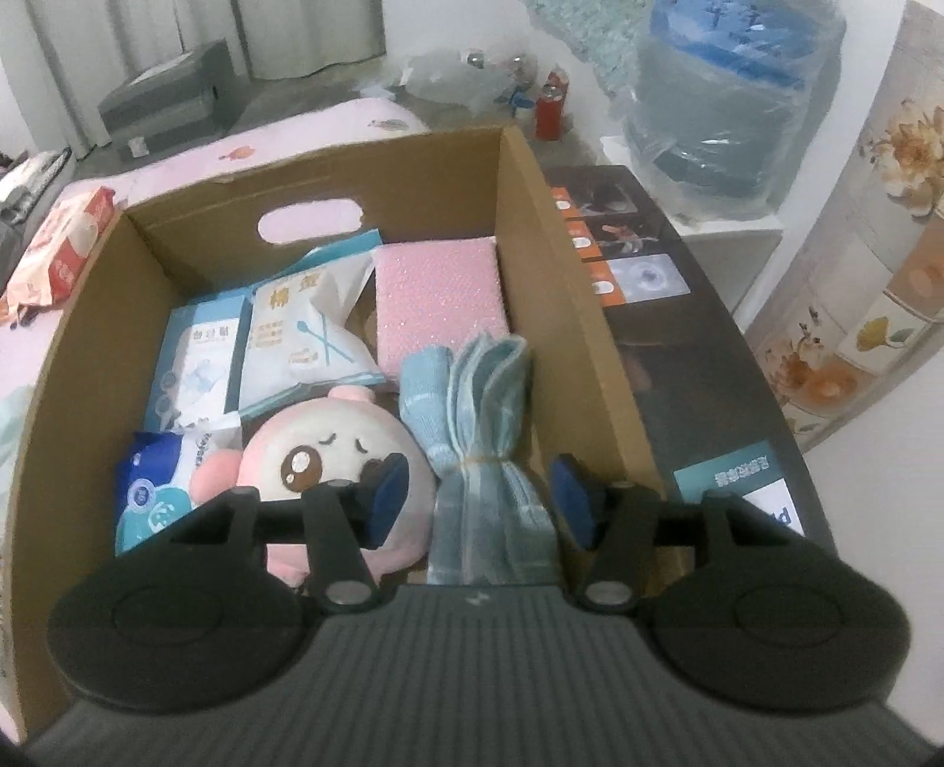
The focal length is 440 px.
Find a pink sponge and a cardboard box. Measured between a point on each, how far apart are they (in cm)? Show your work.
Pink sponge: pixel (440, 295), depth ≈ 26.8 cm
Cardboard box: pixel (567, 307), depth ≈ 16.5 cm
Difference in the image plane ≈ 6.2 cm
Depth difference = 26.8 − 16.5 = 10.3 cm
Total distance = √(difference in the image plane² + depth difference²) = √(6.2² + 10.3²) = 12.0 cm
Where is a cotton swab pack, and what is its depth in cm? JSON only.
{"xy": [310, 331], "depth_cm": 24.5}
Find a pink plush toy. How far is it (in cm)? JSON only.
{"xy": [331, 466], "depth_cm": 17.1}
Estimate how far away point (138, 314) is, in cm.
24.3
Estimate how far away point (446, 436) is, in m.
0.208
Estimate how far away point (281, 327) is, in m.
0.256
